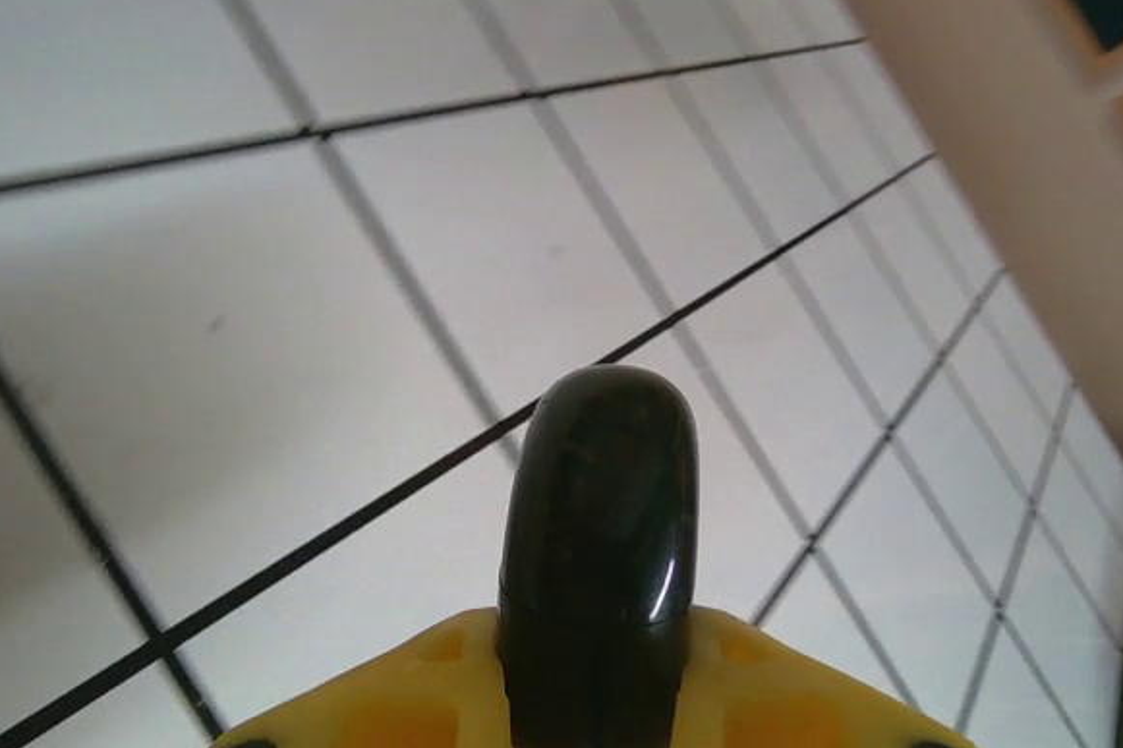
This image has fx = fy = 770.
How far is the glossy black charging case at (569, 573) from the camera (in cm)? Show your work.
True size ≈ 2.0 cm
Endpoints: (502, 566), (692, 587)
Size in the image = √((692 - 502)² + (587 - 566)²) = 191 px
Depth = focal length × true size / size in the image = 770 × 2.0 / 191 = 8.1 cm
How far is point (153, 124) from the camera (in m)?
0.189
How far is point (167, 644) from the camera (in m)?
0.149
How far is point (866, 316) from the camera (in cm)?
39.4
